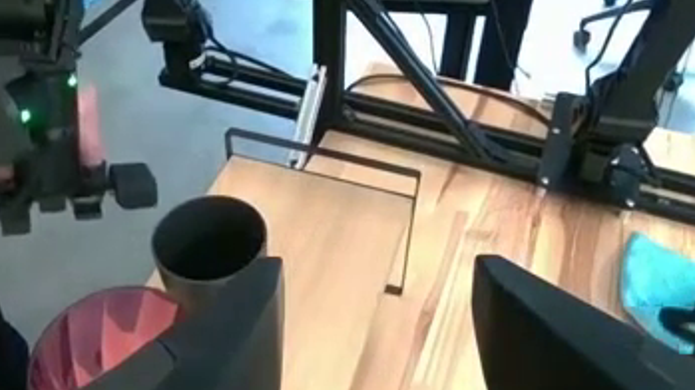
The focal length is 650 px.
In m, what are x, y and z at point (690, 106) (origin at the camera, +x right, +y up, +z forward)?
(1.324, 0.346, 2.532)

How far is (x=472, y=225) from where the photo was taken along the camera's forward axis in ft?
2.703

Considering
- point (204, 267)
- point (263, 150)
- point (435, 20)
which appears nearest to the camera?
point (204, 267)

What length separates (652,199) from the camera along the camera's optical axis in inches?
33.44

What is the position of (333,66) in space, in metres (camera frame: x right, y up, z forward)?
(-0.020, 0.175, 0.873)

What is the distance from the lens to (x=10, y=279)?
5.813 feet

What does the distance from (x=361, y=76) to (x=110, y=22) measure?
208.9cm

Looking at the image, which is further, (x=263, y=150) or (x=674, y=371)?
(x=263, y=150)

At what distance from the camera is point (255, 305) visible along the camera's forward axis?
0.281 feet

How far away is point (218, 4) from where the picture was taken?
2.889m

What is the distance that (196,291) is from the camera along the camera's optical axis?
0.408 metres

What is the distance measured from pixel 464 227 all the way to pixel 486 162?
11.6 centimetres

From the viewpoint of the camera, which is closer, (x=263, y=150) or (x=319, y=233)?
(x=319, y=233)

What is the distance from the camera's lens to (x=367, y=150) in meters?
0.919

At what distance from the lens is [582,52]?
261.7cm

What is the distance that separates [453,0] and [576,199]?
0.452 metres

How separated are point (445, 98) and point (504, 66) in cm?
42.5

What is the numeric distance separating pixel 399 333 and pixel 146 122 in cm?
178.3

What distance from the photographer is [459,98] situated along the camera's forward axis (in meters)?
1.008

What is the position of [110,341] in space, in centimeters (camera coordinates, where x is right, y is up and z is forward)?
(-13.1, -8.1, 35.5)

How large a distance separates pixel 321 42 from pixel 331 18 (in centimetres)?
3.9

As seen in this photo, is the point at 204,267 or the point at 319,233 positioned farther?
the point at 319,233

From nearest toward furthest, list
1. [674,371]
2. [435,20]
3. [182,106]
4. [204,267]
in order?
[674,371]
[204,267]
[435,20]
[182,106]
